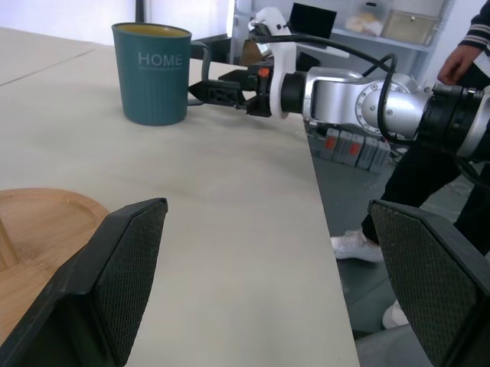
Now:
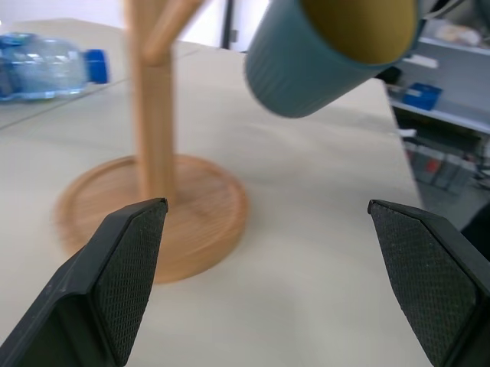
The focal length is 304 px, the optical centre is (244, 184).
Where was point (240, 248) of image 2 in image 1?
hidden
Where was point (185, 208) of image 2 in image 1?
[34, 263]
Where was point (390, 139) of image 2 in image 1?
[296, 138]
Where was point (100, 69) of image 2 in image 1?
out of view
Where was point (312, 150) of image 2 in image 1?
[212, 160]
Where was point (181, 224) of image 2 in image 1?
[24, 288]
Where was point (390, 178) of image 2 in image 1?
[295, 183]
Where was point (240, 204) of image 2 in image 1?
hidden
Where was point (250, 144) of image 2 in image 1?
[139, 162]
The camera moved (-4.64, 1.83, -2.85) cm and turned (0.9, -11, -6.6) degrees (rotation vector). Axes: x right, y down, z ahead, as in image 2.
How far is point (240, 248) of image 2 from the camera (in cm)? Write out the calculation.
In image 1: hidden, so can't triangulate
Estimated depth: about 21.0 cm
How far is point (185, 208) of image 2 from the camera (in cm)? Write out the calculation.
In image 1: (34, 263)
Lens distortion: small
Corrected for the turn = (34, 263) rotated by (-0.9, 11, 6.6) degrees = (104, 241)
Shift in x = 104 - 185 = -81 px
Pixels from centre = 104 - 244 = -140 px
Depth = (focal length * move right - pixels from centre * move ahead) / shift = (304 * (-4.64) - (-140) * (-2.85)) / (-81) = (-1410.56 - 399) / (-81) = -1809.56 / (-81) = 22.3 cm
